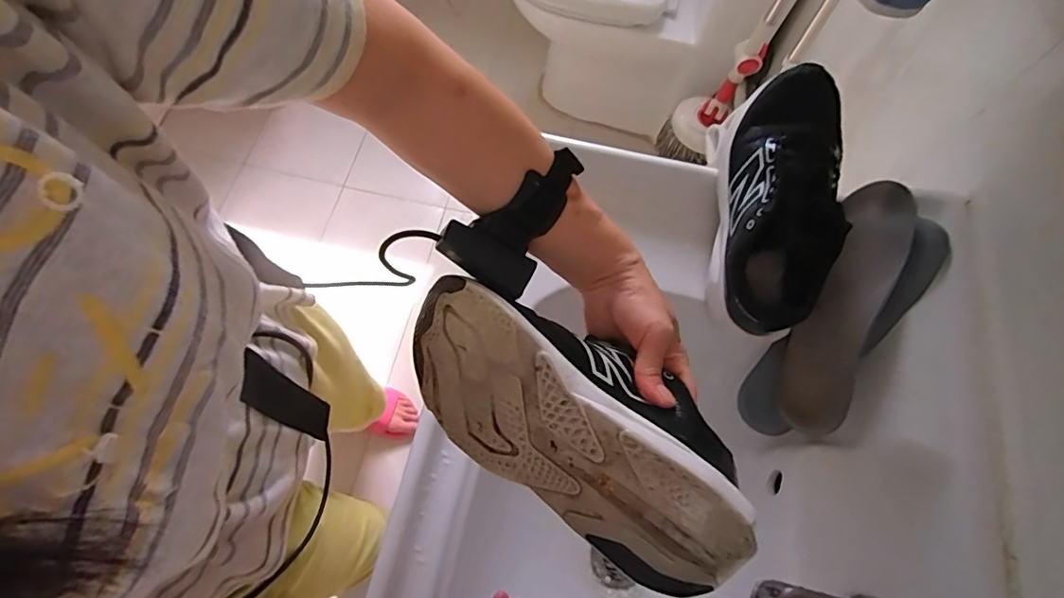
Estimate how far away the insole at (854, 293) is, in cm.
52.9
